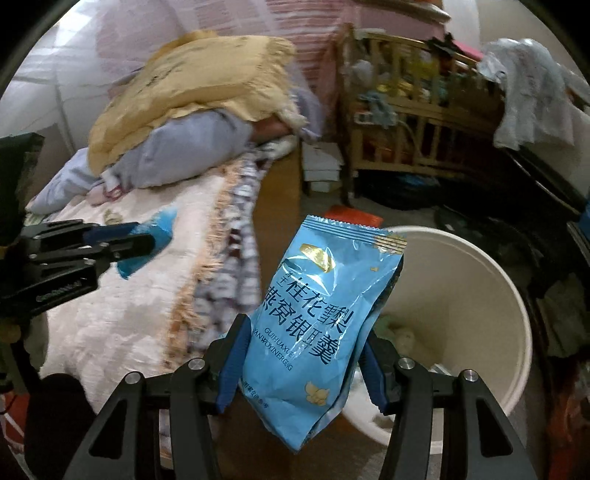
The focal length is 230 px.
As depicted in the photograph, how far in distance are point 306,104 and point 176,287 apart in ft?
2.194

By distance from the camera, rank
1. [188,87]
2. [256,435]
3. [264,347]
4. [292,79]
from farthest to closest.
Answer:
[292,79] → [188,87] → [256,435] → [264,347]

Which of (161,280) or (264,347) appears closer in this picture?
(264,347)

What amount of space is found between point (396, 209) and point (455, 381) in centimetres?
109.6

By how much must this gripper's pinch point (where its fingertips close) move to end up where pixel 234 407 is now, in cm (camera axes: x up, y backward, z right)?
(-8.1, -2.2, -5.1)

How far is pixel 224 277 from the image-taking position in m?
0.223

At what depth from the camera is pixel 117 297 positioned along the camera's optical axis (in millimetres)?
238

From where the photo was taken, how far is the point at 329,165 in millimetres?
1004

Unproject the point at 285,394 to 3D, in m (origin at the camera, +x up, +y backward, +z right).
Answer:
(-0.060, -0.091, -0.005)

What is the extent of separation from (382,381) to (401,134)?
100.1 centimetres

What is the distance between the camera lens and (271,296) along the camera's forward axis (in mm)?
122

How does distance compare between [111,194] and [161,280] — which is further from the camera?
[111,194]

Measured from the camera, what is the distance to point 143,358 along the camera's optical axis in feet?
0.574

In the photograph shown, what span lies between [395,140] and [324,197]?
0.449 meters

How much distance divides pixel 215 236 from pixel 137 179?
0.397m

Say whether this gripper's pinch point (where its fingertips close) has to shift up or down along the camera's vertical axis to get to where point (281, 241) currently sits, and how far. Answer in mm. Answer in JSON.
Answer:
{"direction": "up", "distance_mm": 61}

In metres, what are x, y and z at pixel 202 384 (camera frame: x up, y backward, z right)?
(-0.045, -0.070, -0.035)

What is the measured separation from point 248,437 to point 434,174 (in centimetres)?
115.6

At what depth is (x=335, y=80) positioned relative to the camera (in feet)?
3.391

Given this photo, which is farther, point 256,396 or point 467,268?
point 467,268

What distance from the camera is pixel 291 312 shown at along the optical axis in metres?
0.110

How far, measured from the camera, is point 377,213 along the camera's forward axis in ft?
3.315

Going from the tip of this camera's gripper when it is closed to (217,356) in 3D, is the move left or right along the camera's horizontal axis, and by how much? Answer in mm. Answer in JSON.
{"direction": "left", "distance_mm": 34}

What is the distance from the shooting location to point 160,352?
7.13 inches

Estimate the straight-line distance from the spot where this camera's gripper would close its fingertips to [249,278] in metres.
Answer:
0.112

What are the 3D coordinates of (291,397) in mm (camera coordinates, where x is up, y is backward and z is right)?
(-61, -89, -2)

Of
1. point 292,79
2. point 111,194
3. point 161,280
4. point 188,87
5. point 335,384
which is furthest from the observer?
point 292,79
